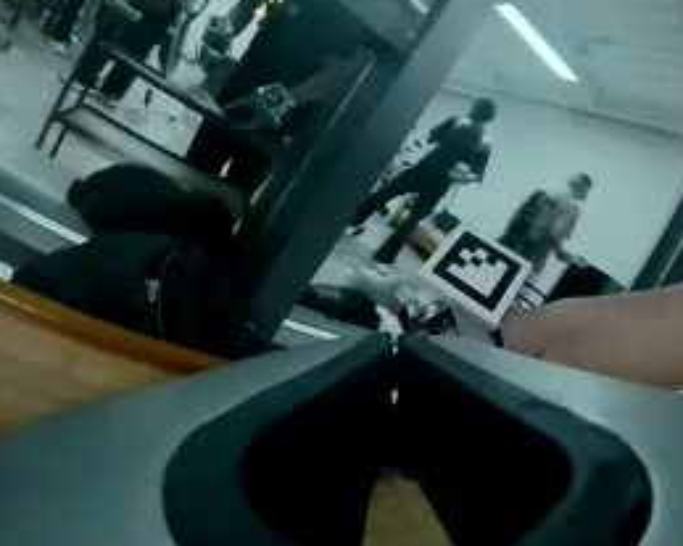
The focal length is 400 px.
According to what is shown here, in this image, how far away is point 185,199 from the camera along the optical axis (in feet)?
2.53

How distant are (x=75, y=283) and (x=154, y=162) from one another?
0.82 metres

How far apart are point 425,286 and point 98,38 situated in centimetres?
114.2

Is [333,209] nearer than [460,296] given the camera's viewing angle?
No

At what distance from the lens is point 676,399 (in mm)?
65

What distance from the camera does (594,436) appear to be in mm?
63

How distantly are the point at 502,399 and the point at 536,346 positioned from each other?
225 millimetres

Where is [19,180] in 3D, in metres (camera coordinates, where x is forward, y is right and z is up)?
(0.647, -0.614, 0.134)

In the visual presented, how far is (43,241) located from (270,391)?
69.3 centimetres

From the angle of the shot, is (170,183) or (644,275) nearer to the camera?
(170,183)

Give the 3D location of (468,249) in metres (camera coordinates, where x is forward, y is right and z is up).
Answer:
(0.297, 0.096, 0.016)

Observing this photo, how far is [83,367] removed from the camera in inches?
8.83

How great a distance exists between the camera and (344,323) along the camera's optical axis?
1.07 meters

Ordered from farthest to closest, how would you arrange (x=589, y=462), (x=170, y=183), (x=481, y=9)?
1. (x=170, y=183)
2. (x=481, y=9)
3. (x=589, y=462)

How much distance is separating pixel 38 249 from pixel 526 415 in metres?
0.71

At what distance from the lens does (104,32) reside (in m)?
0.89

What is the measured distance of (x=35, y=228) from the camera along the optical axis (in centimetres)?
59.4

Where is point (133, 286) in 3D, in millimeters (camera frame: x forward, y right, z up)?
(519, -275, -27)

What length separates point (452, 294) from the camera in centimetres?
27.7

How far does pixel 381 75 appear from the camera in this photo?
0.57 meters

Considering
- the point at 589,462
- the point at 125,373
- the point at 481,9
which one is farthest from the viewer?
the point at 481,9

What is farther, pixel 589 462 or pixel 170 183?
pixel 170 183

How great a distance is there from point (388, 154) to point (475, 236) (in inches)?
13.45
